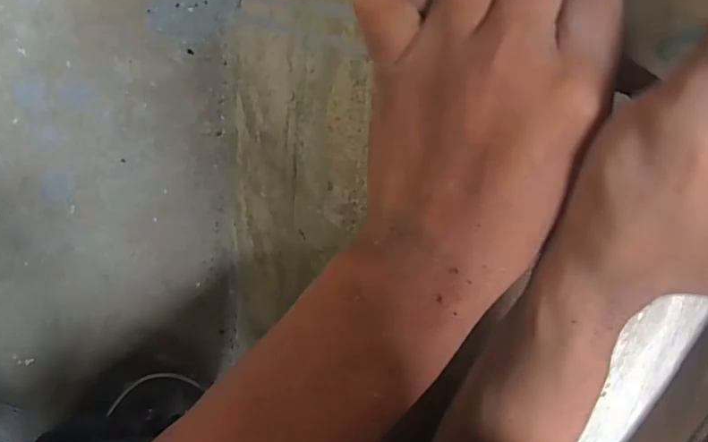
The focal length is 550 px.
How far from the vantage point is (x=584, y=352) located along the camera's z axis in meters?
0.174

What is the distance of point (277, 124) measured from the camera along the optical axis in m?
0.289

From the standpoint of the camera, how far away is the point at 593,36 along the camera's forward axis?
0.140 m

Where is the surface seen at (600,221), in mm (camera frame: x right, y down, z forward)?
(69, 0, 143)

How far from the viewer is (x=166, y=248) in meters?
0.368

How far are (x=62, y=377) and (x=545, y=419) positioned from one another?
0.344m

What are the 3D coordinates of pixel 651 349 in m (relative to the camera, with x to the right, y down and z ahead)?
(0.251, 0.106, 0.406)

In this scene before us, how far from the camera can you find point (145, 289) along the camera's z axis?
374 mm

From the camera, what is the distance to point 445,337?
179 mm

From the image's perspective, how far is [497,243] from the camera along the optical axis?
0.556ft

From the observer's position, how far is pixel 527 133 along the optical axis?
0.145 m

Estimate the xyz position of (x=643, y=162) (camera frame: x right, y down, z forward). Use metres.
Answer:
(0.072, -0.015, 0.124)

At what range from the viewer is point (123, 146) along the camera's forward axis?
12.69 inches
